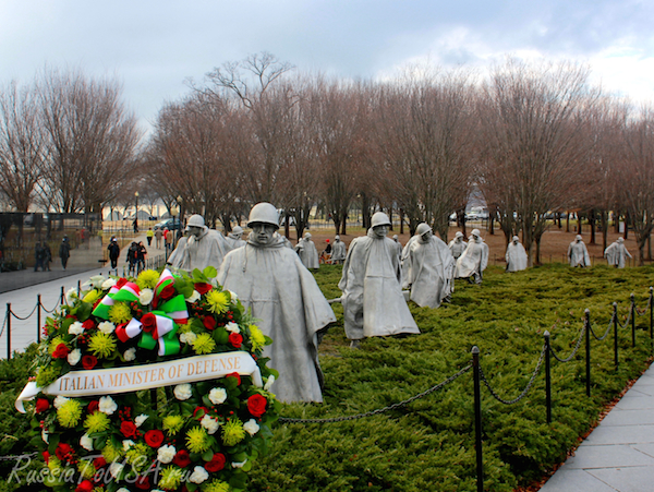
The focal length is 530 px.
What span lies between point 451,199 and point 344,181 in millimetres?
9057

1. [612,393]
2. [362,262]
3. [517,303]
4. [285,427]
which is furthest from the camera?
[517,303]

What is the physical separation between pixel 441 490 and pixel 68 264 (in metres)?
21.1

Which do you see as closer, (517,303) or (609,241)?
(517,303)

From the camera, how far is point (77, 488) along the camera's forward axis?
2809mm

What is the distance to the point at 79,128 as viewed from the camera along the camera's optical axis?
26.5 meters

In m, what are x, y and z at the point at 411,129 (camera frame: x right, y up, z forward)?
(3.77, 5.21, 23.62)

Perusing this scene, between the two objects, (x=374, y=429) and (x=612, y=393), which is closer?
(x=374, y=429)

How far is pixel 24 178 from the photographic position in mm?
25391

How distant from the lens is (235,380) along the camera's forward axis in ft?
9.47

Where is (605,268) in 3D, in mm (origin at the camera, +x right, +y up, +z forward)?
(9609, -790, 18250)

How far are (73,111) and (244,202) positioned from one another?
9445 mm

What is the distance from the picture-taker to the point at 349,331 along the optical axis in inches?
351

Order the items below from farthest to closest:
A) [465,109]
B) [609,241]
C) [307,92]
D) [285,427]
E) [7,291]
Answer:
[609,241] > [307,92] > [465,109] > [7,291] > [285,427]

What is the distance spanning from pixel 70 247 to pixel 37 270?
266cm

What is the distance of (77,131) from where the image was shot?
2650 centimetres

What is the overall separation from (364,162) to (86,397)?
2800 cm

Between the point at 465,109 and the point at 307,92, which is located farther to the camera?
the point at 307,92

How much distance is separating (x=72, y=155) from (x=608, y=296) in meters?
24.4

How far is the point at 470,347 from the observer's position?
7852mm

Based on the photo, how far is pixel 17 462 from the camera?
4105mm

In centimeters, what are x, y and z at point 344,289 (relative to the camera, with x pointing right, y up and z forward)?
(31, -75, 907)

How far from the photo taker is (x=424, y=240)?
11938mm
